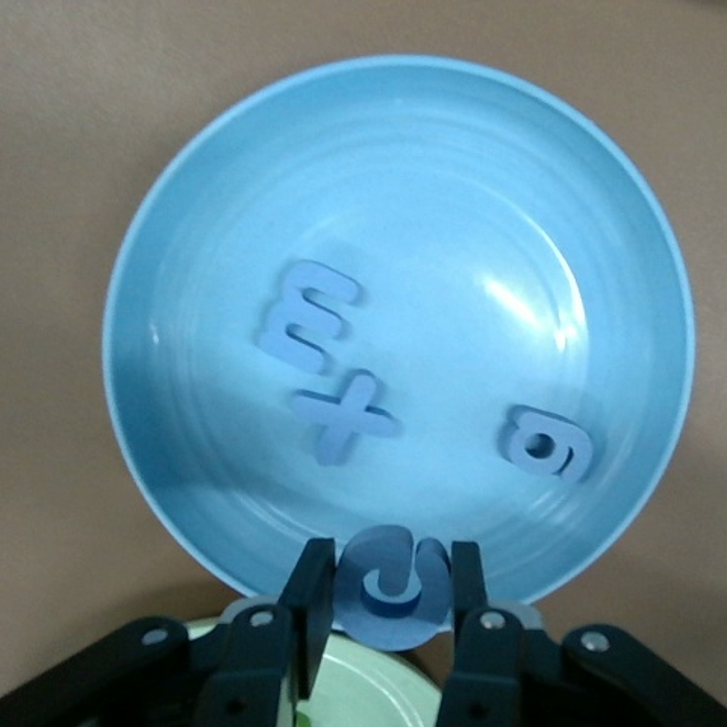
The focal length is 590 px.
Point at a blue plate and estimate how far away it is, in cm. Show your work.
Location: (394, 135)
Edges: (103, 321), (694, 334)
Size in pixels = sqrt((694 - 103)^2 + (334 - 321)^2) = 591 px
Real size ≈ 19.4 cm
Distance from the camera = focal length * real size / size in pixels = 590 * 19.4 / 591 = 19.4 cm
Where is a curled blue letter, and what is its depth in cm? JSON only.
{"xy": [390, 588], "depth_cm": 14.3}
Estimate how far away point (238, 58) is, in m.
0.194
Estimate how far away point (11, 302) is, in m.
0.204
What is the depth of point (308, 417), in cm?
21.2
